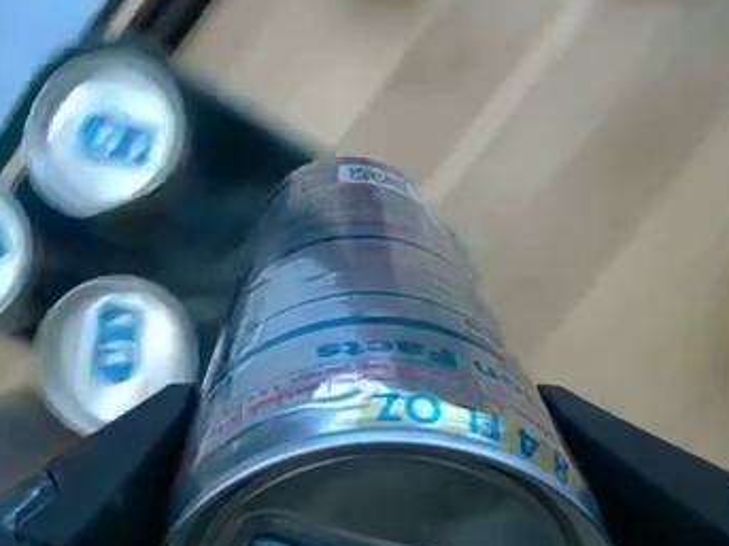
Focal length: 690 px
the grey can at 105,137 width (real): 5.4 cm.
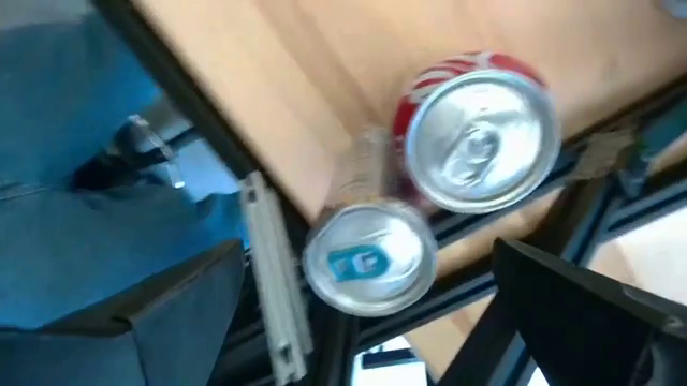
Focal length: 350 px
the red cola can at 476,121 width (real): 5.7 cm.
